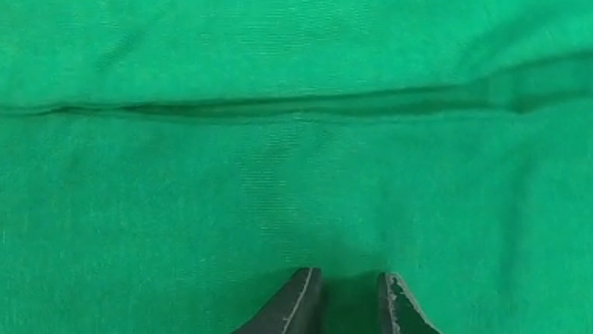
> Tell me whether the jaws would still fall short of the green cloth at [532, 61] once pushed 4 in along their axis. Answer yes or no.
No.
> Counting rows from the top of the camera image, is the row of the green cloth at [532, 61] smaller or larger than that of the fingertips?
Smaller.
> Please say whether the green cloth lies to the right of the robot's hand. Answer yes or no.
Yes.
